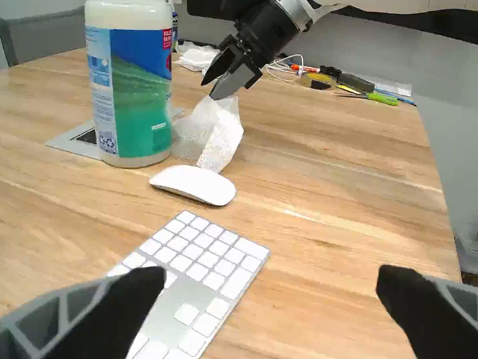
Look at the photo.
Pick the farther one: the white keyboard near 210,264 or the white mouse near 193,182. white mouse
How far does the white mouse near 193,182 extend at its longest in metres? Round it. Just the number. 0.11
